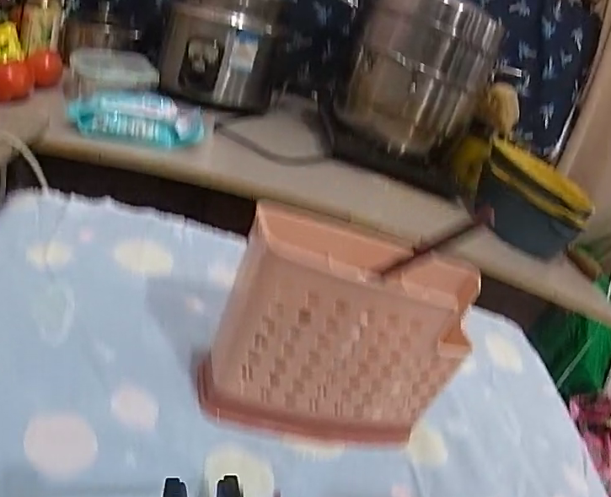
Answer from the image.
Would you say the surface at (459, 153) sits under 300 centimetres away from the camera? Return a boolean.
=> True
Depth estimate for the surface at (136, 386), please. In centimetres, please. A rough figure will do. Tell me briefly.
=> About 35 centimetres from the camera.
the depth at the surface at (447, 310)? In centimetres, please. A rough figure will do. Tell me briefly.
=> About 34 centimetres.
How much distance separates the camera from the surface at (376, 492)? In centimetres, please. A rough figure will do. Tell me briefly.
=> 35 centimetres.
In the actual world, the surface at (370, 164) is how far from the surface at (247, 259)? In centimetres, please. A rough figure will do. Tell me briefly.
=> Looks like 65 centimetres.
